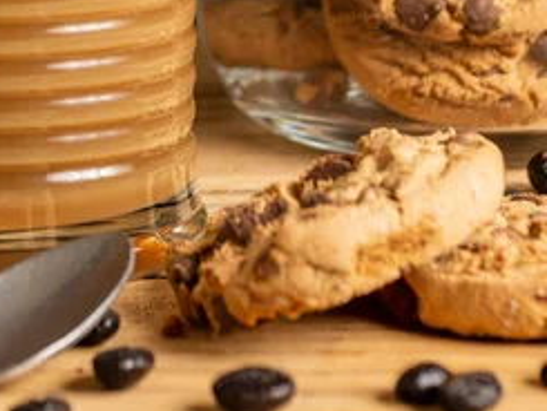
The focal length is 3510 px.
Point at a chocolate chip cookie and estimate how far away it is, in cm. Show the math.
Location: (338, 228)
Opposite edges: (177, 295), (503, 161)
Size in the image = √((503 - 177)² + (295 - 161)²) = 352 px
Physical size ≈ 5.8 cm
Depth = focal length · physical size / size in the image = 3510 · 5.8 / 352 = 57.8 cm
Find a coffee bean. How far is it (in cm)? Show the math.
Location: (253, 392)
Opposite edges: (215, 394), (293, 387)
Size in the image = √((293 - 215)² + (394 - 387)²) = 78 px
Physical size ≈ 1.2 cm
Depth = focal length · physical size / size in the image = 3510 · 1.2 / 78 = 54.0 cm
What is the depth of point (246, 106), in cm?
71.1
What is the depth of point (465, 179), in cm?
58.4
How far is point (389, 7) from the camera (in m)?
0.67
